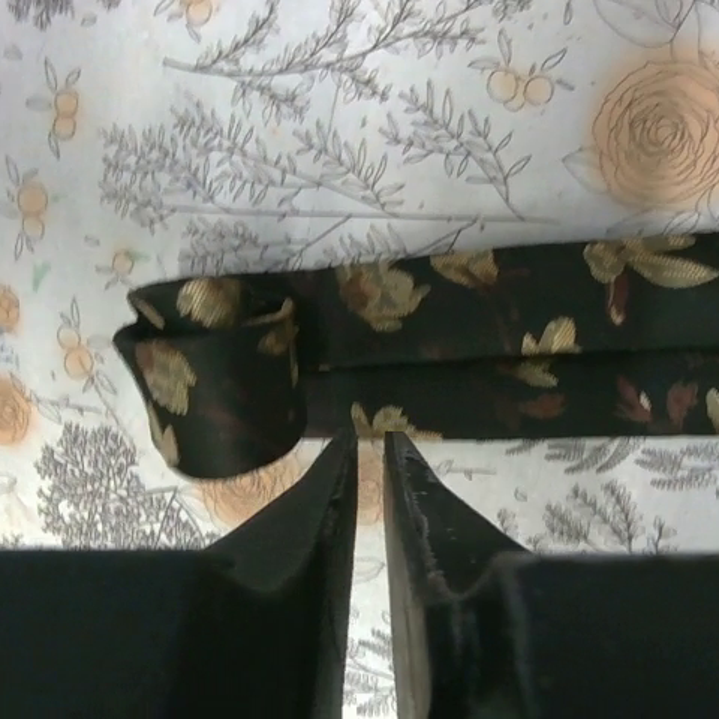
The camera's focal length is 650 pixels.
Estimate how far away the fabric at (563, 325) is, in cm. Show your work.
Real size ≈ 5.6 cm
Endpoints: (556, 244), (574, 435)
Apparent size = sqrt((574 - 556)^2 + (435 - 244)^2) = 192 px
Distance = focal length * real size / apparent size = 650 * 5.6 / 192 = 19.0 cm
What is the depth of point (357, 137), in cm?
20.2
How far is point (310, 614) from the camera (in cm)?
6.6
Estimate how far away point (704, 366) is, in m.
0.17
